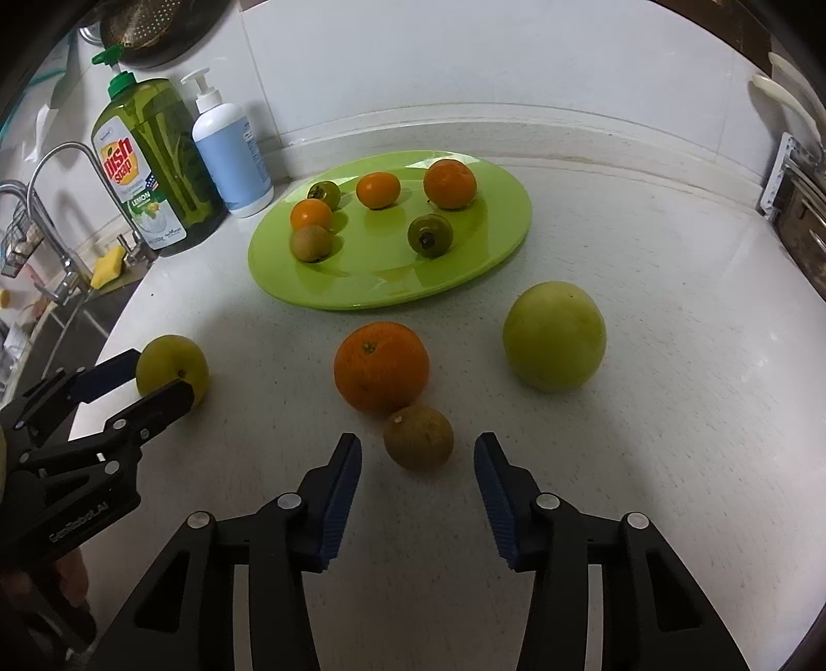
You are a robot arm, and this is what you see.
If the small brown fruit seen at (418, 438) were stacked directly on top of the large pale green fruit seen at (554, 336), which way would the small brown fruit seen at (418, 438) have to shift sideways in the image: right or left?
(1) right
(2) left

1

Would the left-right distance between the small brown fruit seen at (418, 438) and the large pale green fruit seen at (554, 336) start shrinking if the small brown fruit seen at (418, 438) rolled toward the left of the picture?
(1) no
(2) yes

1

